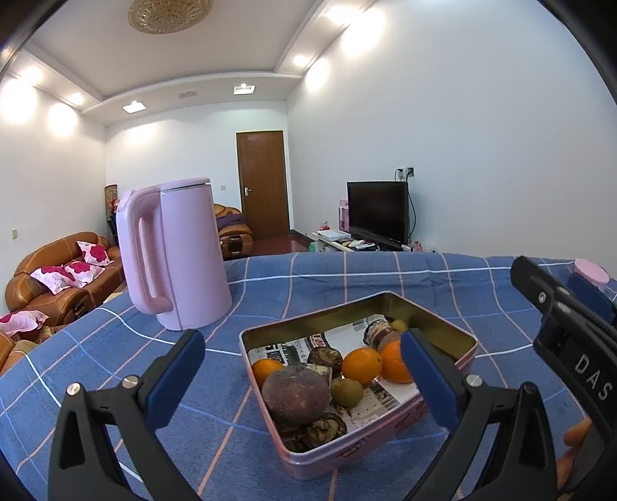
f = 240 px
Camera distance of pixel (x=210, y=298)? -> about 0.33 metres
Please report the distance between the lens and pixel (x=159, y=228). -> about 0.27 metres
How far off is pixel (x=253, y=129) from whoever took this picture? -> about 3.76 metres
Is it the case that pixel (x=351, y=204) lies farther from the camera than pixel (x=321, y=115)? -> no
